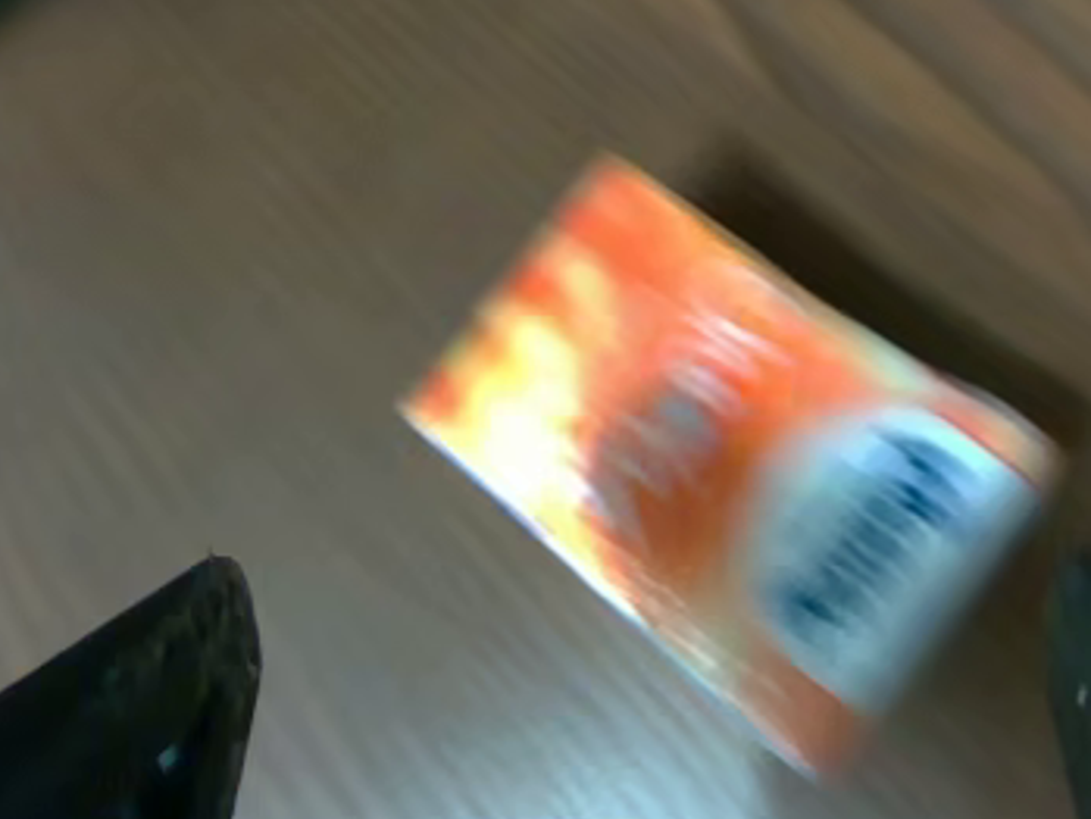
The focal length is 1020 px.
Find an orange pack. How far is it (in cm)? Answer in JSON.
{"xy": [736, 470], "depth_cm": 13.4}
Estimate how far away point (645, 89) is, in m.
0.19
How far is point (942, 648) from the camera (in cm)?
14.8
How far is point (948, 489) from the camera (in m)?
0.13
